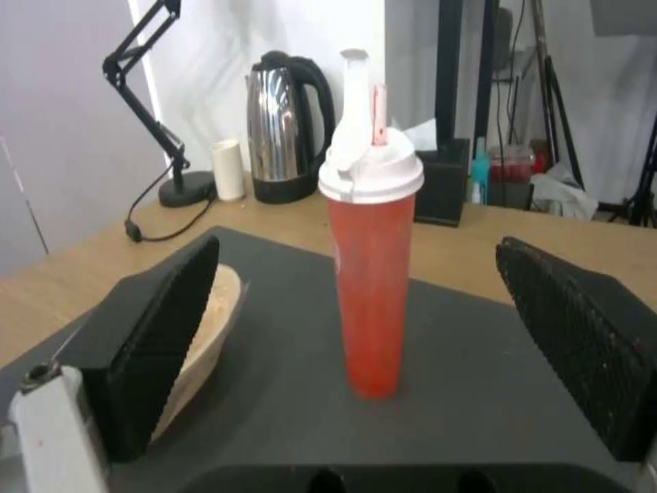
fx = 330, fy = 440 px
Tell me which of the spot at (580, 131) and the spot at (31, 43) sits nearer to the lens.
The spot at (31, 43)
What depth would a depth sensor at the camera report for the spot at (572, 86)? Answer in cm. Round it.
About 227 cm
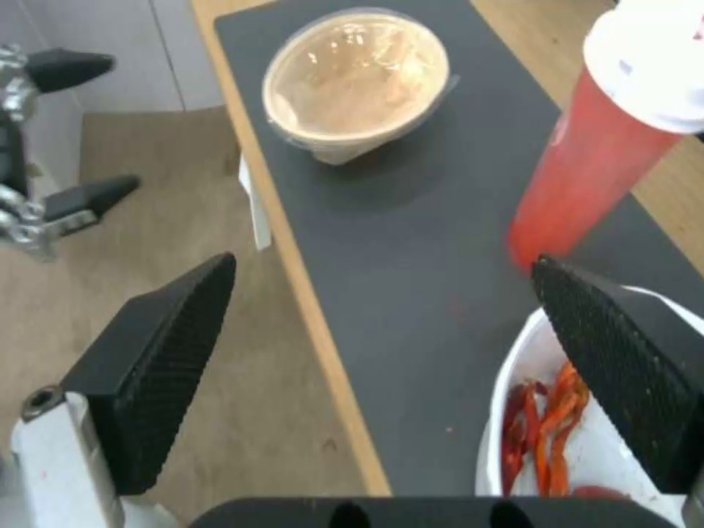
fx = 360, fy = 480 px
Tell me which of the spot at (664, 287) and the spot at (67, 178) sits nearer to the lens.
The spot at (664, 287)
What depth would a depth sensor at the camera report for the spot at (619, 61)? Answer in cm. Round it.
About 22 cm
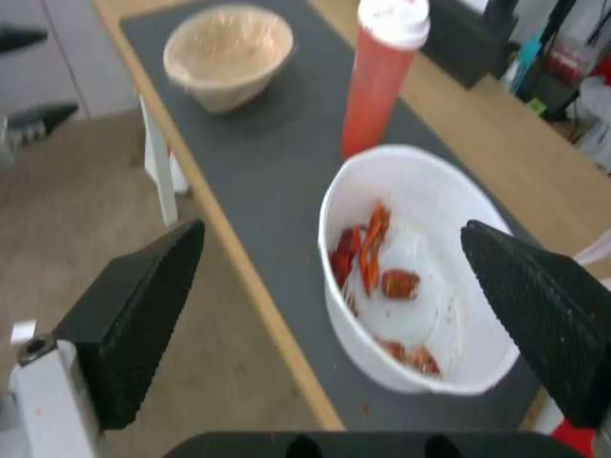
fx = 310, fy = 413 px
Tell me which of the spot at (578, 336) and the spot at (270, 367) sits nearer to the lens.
The spot at (578, 336)
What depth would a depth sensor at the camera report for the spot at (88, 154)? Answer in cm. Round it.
About 138 cm
